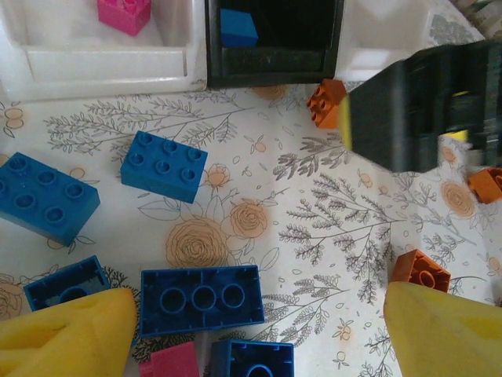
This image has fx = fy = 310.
Q1. Which of the orange lego at (323,104) or the blue lego at (190,300) could a straight wire from the camera reach only using the longer length?
A1. the orange lego

Q2. A robot ignoring depth compares the image sizes of the orange lego at (323,104) and the blue lego at (190,300). Would it underestimate or overestimate the true size of the orange lego at (323,104) relative to the blue lego at (190,300)?
A2. underestimate

Q3. Would 'it's to the right of the blue lego at (190,300)' be a correct hint for locating the blue brick at (44,200) in this photo?
A3. no

Q4. In a photo editor, should I drag the orange lego at (323,104) right or left to bring it horizontally closer to the blue brick at (44,200)?
A4. left

Q5. In standard image pixel coordinates, would the check x(the blue lego at (190,300)) > x(the orange lego at (323,104)) pass?
A5. no

Q6. Which has less clearance from the photo's top edge, the orange lego at (323,104) or the blue brick at (44,200)?
A6. the orange lego

